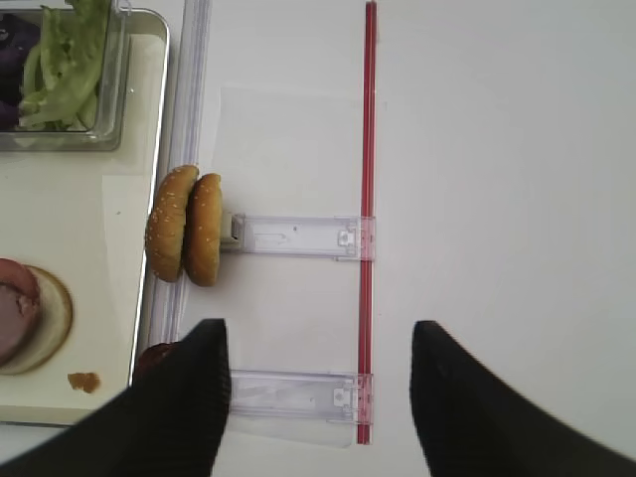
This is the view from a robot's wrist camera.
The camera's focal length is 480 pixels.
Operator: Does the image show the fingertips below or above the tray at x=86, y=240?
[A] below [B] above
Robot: [A]
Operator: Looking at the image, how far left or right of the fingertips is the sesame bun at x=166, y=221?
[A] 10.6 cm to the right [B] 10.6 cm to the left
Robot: [B]
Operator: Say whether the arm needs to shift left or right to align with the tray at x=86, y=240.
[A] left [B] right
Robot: [A]
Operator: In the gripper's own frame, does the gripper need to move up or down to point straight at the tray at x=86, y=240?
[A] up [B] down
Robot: [B]
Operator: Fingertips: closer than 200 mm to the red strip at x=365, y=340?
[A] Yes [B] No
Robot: [B]
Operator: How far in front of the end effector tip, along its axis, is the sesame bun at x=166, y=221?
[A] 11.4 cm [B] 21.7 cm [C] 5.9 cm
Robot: [B]
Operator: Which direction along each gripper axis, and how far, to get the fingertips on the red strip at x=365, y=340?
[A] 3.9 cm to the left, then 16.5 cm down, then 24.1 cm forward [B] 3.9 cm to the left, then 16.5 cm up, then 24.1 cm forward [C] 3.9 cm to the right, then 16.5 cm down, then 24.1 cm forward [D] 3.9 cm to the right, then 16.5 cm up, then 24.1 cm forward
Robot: [C]
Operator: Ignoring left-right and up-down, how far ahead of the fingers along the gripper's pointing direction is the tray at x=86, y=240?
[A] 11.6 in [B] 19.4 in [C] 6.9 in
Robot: [A]
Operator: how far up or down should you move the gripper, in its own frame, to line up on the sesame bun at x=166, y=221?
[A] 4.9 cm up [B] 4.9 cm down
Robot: [B]
